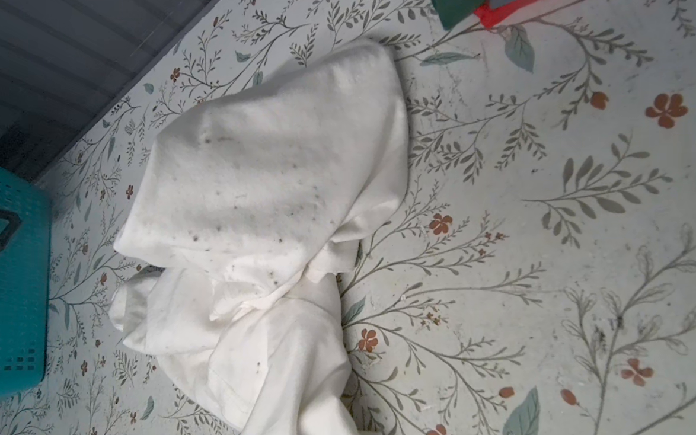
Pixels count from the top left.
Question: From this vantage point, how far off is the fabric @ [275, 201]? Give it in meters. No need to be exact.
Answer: roughly 0.26 m

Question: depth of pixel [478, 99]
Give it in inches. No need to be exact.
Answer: roughly 11 in

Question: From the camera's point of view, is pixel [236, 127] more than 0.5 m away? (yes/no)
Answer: no

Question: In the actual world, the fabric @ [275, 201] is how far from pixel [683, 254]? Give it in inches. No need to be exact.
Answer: roughly 9 in

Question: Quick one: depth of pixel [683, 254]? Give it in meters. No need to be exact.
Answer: roughly 0.19 m

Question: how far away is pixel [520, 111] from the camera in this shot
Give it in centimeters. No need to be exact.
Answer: roughly 25 cm

